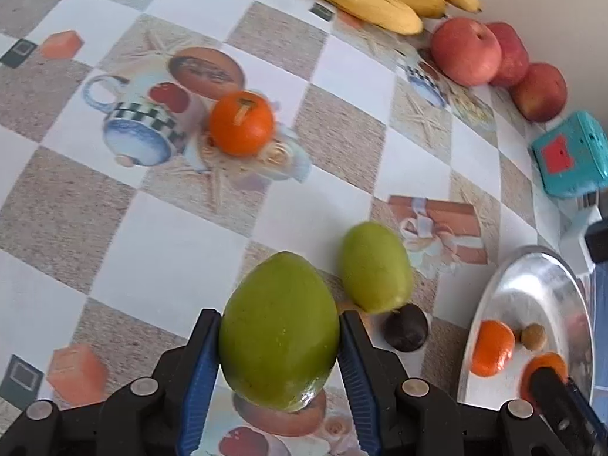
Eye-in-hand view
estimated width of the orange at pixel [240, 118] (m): 0.035
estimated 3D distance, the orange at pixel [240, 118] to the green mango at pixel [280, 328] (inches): 4.7
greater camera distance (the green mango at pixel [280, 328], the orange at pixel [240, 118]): orange
